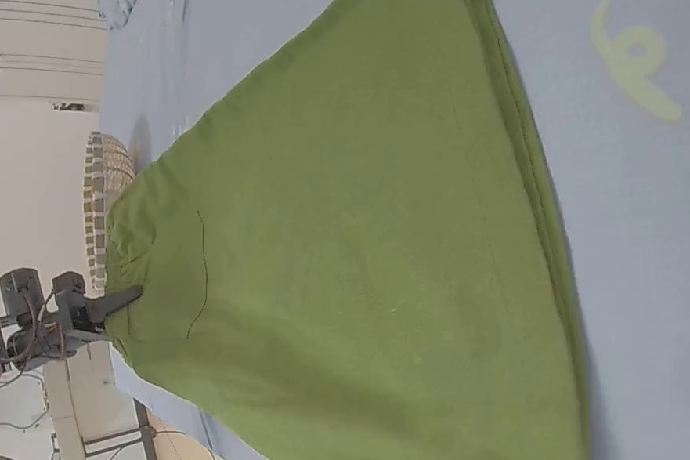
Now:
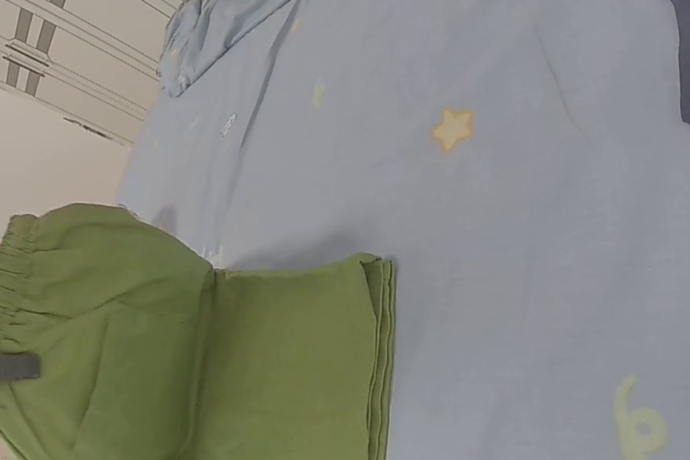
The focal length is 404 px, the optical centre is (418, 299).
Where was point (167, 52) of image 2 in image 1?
out of view
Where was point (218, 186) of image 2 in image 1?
[174, 69]
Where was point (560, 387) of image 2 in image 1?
[524, 46]
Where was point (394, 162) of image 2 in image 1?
out of view
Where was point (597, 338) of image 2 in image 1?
out of view
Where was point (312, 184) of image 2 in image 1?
[248, 8]
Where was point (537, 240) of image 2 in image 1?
out of view
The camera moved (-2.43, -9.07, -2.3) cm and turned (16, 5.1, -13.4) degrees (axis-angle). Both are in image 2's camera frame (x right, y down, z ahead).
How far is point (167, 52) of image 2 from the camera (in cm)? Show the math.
Same point in image 1: out of view, so can't triangulate
Depth by eye ≈ 94.4 cm
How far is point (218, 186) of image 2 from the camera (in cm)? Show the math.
Same point in image 1: (174, 69)
Lens distortion: too large to triangulate
Depth by eye ≈ 51.1 cm
